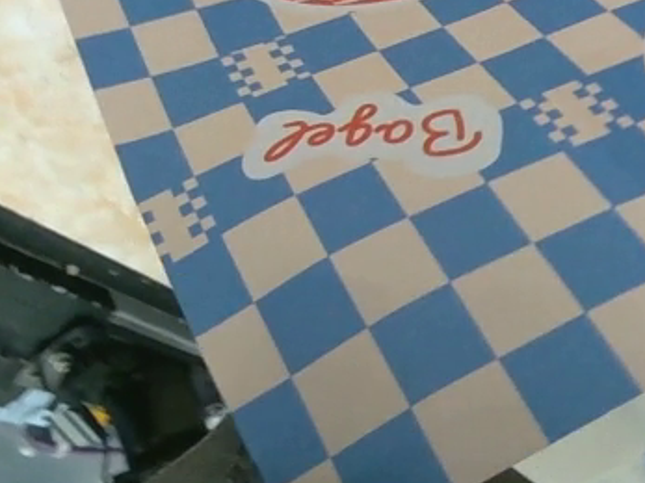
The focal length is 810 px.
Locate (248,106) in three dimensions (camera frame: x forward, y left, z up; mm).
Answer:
(150, 14, 25)

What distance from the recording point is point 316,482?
10.6 cm

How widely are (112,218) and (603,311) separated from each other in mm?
374

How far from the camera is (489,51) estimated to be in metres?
0.15

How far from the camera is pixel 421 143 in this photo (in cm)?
14.0

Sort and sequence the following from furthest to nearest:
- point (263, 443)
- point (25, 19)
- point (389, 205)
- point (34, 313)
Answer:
point (34, 313) → point (25, 19) → point (389, 205) → point (263, 443)

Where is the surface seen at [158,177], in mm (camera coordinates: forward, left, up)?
(142, 28, 11)

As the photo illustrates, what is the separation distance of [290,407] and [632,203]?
6.4 centimetres

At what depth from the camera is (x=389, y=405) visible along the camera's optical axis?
112 millimetres

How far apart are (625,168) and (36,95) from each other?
306mm

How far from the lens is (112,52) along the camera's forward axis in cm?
16.1

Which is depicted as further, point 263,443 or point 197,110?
point 197,110

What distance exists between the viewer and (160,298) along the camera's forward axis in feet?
1.79

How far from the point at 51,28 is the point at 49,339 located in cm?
23.0

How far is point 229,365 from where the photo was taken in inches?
4.70

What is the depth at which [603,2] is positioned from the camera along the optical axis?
153 mm

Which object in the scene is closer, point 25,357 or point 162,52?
point 162,52

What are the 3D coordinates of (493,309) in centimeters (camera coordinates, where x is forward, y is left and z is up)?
(12.0, -2.6, -1.0)

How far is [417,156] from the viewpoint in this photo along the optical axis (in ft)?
0.46

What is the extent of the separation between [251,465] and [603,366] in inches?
2.03

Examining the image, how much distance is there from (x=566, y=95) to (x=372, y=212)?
0.04 metres

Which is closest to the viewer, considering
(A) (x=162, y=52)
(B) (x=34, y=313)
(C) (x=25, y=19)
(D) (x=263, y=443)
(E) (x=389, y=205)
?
(D) (x=263, y=443)

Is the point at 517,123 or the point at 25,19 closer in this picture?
the point at 517,123
